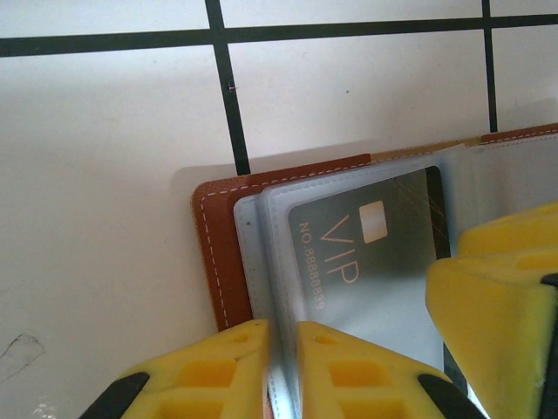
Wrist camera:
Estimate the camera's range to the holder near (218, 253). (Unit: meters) Looks like 0.090 metres.
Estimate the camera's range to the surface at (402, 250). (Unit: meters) Looks like 0.101 metres.
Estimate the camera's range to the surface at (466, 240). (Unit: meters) Looks like 0.106 metres.
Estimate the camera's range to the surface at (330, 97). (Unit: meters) Looks like 0.105 metres.
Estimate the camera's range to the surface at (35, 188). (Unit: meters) Looks like 0.080 metres.
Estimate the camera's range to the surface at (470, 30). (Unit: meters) Looks like 0.121 metres.
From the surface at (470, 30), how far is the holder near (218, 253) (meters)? About 0.117 metres, straight-line.
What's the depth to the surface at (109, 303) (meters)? Maybe 0.089 metres.
